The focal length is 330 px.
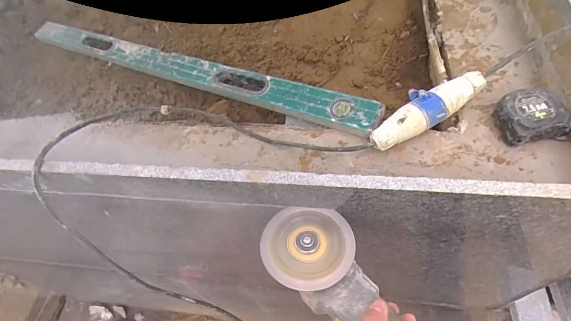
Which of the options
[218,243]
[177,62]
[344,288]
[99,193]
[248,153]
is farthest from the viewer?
[177,62]

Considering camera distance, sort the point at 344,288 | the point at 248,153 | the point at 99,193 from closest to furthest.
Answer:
the point at 344,288
the point at 99,193
the point at 248,153

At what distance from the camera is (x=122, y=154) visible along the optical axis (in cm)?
56.4

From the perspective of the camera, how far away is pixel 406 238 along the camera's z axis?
0.458 meters

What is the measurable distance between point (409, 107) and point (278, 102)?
22.1 cm

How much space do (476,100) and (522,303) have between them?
1.511 ft

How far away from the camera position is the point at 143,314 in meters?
1.381

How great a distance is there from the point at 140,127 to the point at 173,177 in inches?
10.24

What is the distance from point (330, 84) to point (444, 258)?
465 millimetres

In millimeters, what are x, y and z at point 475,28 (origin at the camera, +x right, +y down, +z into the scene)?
(375, -261, 647)

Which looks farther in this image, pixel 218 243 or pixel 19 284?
pixel 19 284

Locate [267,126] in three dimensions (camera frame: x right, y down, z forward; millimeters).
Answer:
(-31, -59, 575)

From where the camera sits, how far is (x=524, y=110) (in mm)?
468

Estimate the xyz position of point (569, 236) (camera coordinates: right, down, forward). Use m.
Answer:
(0.338, 0.090, 0.390)

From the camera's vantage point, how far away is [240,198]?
1.364ft

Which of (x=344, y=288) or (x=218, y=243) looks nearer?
(x=344, y=288)

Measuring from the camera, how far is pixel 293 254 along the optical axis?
0.379 m

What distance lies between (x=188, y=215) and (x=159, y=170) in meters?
0.113

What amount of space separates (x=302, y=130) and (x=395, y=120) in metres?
0.154

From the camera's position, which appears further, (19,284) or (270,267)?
(19,284)

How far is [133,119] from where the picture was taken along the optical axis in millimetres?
622

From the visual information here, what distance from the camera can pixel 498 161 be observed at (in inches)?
18.57

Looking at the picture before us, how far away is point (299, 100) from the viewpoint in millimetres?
570
